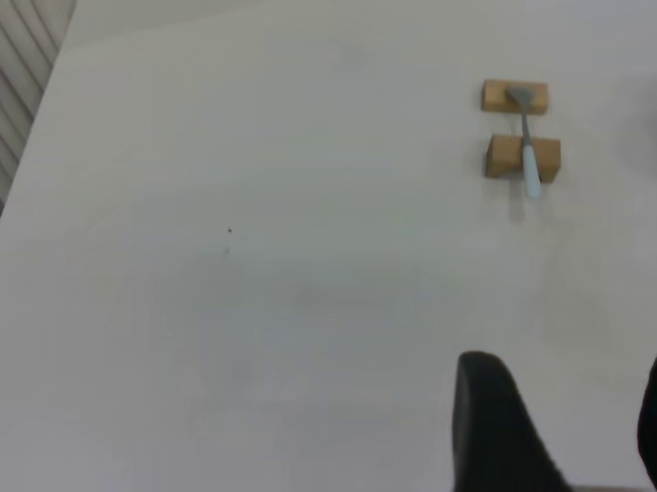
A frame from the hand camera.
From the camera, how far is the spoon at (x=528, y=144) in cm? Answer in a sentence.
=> From where the picture was taken, the spoon at (x=528, y=144) is about 56.4cm away.
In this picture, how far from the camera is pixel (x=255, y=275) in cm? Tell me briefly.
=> The distance from the camera to pixel (x=255, y=275) is 54.7cm.
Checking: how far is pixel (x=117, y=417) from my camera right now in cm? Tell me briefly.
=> The depth at pixel (x=117, y=417) is 49.2cm.
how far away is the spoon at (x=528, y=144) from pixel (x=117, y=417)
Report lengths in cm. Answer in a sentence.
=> The segment joining pixel (x=117, y=417) and the spoon at (x=528, y=144) has a length of 41.5cm.
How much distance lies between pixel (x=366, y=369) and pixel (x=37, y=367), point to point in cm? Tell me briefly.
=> The distance from pixel (x=366, y=369) to pixel (x=37, y=367) is 26.6cm.
